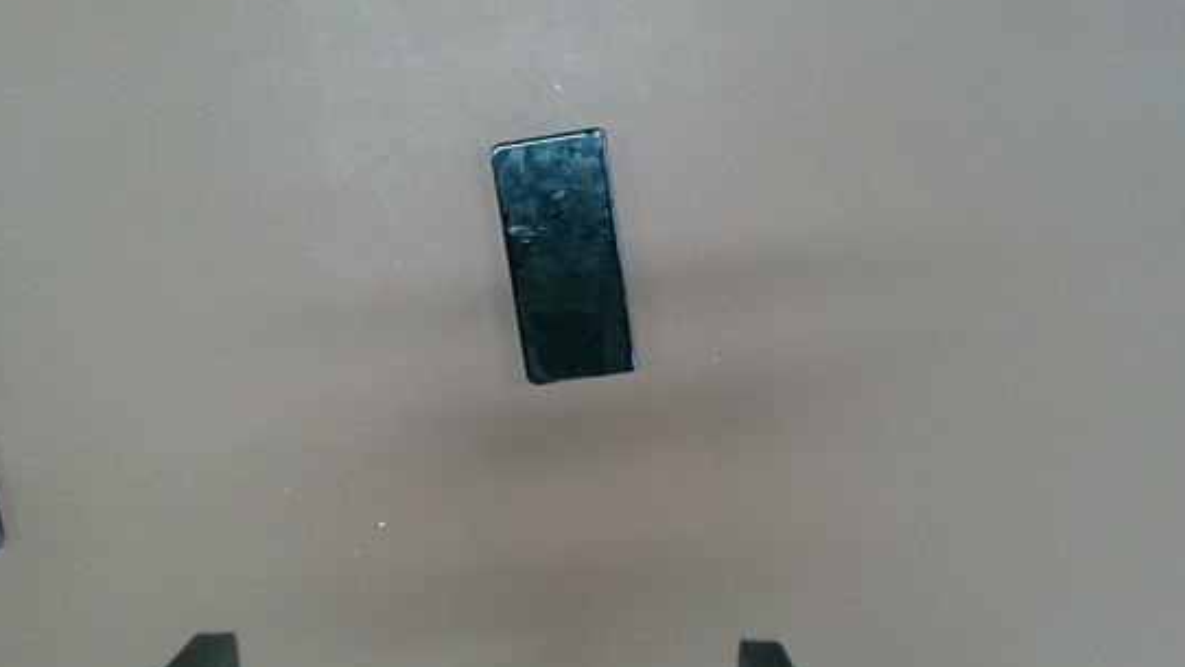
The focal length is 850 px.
Q1. how wide would u say the phone at (549, 178) is
I need it in centimetres. Roughly is fine. Format: JSON
A1. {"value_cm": 7}

Q2. how long the phone at (549, 178) is (centimetres)? Roughly is fine. Format: JSON
A2. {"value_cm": 16}

